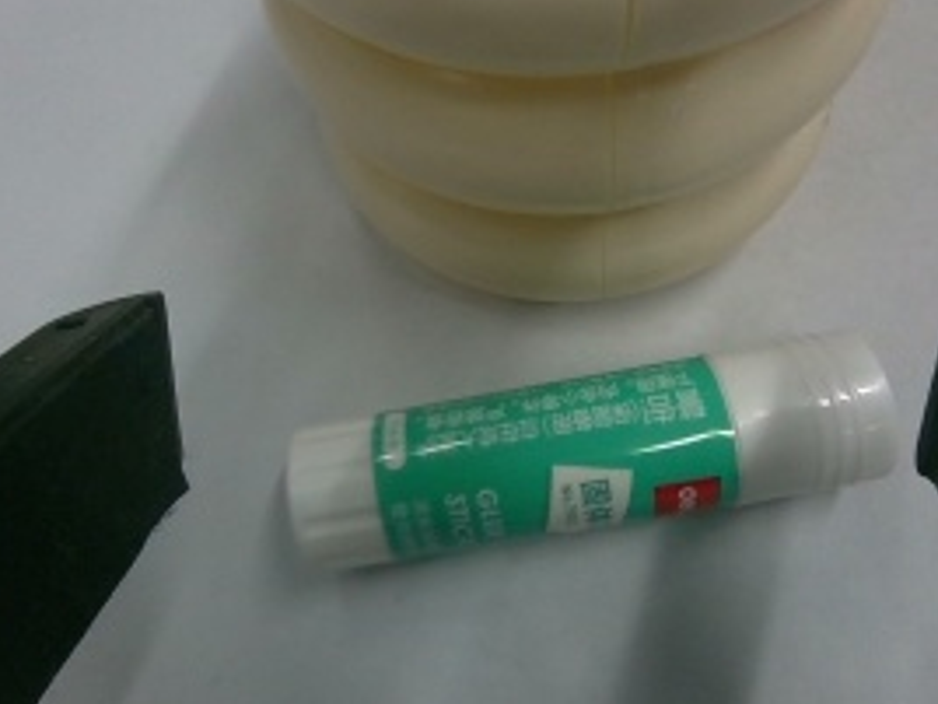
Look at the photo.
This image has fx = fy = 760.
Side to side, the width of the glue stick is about 0.9 inches.
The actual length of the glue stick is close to 3.8 inches.
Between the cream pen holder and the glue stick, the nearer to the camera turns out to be the cream pen holder.
